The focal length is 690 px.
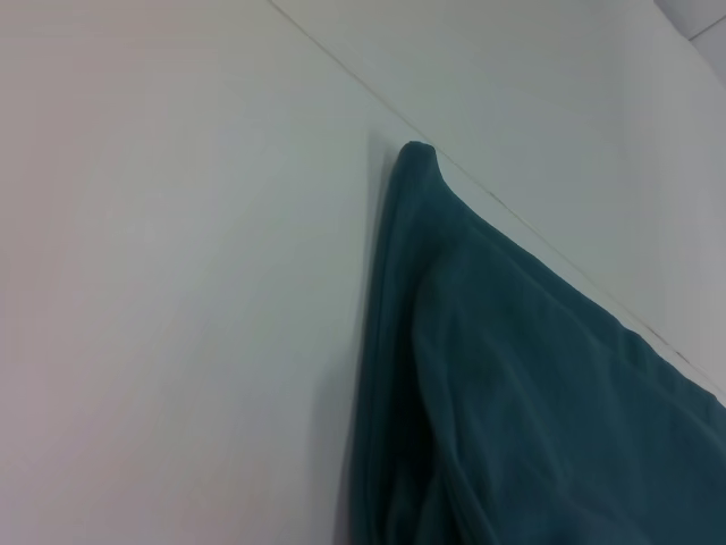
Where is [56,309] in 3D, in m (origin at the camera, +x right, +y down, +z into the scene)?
(-0.073, 0.008, 0.170)

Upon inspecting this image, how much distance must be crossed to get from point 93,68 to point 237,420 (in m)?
0.114

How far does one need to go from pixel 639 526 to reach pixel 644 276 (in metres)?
0.183

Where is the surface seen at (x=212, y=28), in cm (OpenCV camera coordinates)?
(-5.2, -9.1, 25.5)

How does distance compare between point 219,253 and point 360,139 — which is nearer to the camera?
point 219,253

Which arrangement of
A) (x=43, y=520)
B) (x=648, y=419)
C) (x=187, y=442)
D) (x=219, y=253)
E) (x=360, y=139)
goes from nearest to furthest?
(x=43, y=520), (x=187, y=442), (x=219, y=253), (x=360, y=139), (x=648, y=419)

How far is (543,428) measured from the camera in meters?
0.285

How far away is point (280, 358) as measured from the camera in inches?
8.32

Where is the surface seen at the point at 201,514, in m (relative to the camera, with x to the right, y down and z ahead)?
(-0.038, 0.059, 0.173)

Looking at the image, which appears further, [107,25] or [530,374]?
[530,374]

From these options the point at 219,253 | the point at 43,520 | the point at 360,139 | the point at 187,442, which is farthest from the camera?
the point at 360,139

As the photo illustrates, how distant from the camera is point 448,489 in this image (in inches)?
9.08

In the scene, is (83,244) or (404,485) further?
(404,485)

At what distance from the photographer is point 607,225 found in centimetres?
43.5

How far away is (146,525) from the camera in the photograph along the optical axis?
163 millimetres

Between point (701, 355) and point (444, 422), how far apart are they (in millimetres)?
280

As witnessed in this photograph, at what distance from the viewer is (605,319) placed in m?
0.369

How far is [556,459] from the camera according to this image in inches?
11.11

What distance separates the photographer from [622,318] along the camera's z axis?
15.34 inches

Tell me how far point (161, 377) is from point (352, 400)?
0.067 metres

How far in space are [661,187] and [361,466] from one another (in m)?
0.423

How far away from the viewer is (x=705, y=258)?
0.541 meters

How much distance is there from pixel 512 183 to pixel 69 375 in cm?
26.5
